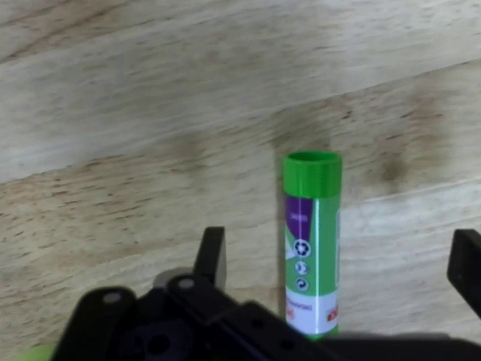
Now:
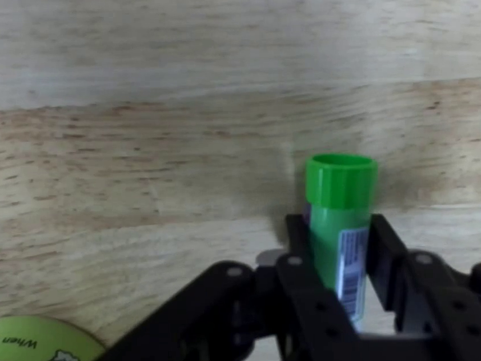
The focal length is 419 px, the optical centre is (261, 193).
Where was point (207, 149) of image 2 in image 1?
[165, 185]
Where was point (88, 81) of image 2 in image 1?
[61, 148]
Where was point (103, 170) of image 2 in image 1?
[87, 216]
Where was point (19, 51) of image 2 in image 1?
[6, 135]
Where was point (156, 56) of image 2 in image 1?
[109, 119]
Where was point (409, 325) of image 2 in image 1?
on the gripper
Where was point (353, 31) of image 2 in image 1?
[262, 68]
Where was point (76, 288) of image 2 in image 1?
hidden
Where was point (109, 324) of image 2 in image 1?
hidden
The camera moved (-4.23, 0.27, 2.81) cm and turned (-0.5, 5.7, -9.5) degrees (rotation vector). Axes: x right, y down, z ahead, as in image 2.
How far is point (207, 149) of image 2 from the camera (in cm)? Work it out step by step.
In image 1: (165, 185)
Lens distortion: small
Without the rotation = (165, 185) rotated by (0.5, -5.7, 9.5) degrees = (123, 161)
Parallax in x = 123 - 207 = -84 px
Pixels from centre = 123 - 261 = -138 px
Depth = (focal length * move right - pixels from centre * move ahead) / parallax = (419 * (-4.23) - (-138) * 2.81) / (-84) = (-1772.37 - (-387.78)) / (-84) = -1384.59 / (-84) = 16.5 cm
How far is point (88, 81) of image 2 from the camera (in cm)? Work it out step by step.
In image 1: (61, 148)
Lens distortion: small
Without the rotation = (61, 148) rotated by (0.5, -5.7, 9.5) degrees = (18, 104)
Parallax in x = 18 - 88 = -70 px
Pixels from centre = 18 - 261 = -243 px
Depth = (focal length * move right - pixels from centre * move ahead) / parallax = (419 * (-4.23) - (-243) * 2.81) / (-70) = (-1772.37 - (-682.83)) / (-70) = -1089.54 / (-70) = 15.6 cm
